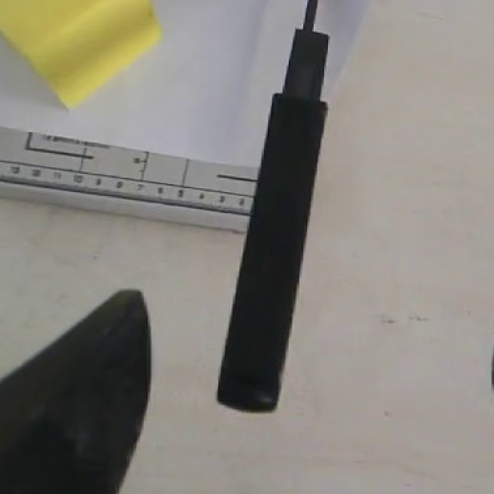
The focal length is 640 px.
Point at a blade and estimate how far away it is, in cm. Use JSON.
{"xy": [273, 268], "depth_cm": 19.4}
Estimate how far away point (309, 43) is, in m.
0.26
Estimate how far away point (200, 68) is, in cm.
33.8
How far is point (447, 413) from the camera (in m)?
0.33
